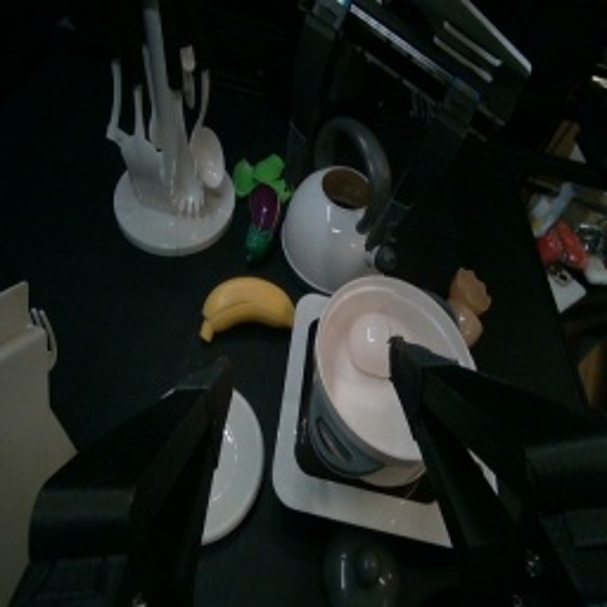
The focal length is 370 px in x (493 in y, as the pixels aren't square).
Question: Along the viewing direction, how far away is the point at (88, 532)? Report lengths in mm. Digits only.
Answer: 68

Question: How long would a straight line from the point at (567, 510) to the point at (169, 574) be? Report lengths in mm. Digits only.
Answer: 94

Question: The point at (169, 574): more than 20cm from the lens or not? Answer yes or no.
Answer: No

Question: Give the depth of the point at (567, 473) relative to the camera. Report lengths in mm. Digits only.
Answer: 72

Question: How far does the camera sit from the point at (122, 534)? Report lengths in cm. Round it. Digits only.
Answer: 7

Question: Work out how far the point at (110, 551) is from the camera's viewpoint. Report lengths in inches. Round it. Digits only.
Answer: 3

